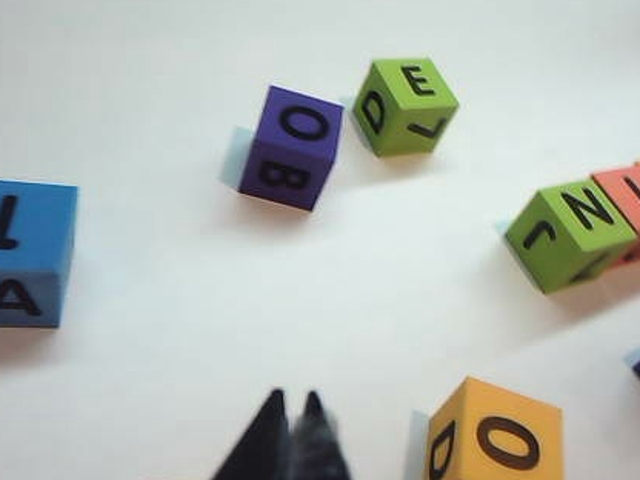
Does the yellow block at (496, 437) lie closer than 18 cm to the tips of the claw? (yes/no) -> no
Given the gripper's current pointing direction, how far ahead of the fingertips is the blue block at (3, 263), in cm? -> roughly 17.7 cm
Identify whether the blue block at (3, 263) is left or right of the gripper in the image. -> left
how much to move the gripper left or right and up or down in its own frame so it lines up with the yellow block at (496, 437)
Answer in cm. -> right 7.0 cm; down 19.7 cm
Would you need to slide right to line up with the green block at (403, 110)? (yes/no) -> yes
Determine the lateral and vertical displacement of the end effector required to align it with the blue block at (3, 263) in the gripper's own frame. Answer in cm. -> left 14.9 cm; down 11.8 cm
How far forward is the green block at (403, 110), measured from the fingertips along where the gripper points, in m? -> roughly 0.359 m
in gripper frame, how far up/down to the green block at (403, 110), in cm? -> down 13.3 cm
